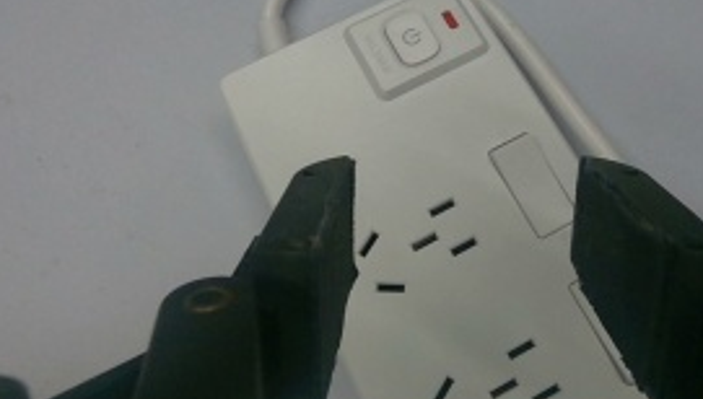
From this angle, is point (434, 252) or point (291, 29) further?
point (291, 29)

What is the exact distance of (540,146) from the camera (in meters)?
0.160

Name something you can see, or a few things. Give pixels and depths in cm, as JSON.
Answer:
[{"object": "switch", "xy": [416, 42], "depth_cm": 17.1}]

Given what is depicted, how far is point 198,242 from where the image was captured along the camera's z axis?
0.193 m

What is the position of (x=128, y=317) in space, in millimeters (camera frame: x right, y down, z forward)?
(-70, 37, 190)

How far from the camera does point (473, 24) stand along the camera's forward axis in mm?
172

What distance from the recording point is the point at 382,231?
16.0 centimetres

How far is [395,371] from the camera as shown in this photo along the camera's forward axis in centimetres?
15.1

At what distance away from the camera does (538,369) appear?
14.5cm

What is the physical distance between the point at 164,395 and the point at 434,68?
0.435 feet

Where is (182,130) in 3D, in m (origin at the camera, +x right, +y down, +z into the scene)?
(-0.058, -0.024, 0.204)

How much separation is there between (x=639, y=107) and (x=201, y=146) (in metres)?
0.152

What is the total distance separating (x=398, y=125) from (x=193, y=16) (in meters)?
0.099

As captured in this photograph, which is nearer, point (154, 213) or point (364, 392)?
point (364, 392)

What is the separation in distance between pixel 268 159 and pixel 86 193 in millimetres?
73

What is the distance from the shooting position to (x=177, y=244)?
193 millimetres

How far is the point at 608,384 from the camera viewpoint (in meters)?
0.142

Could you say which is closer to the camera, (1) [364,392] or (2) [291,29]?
(1) [364,392]
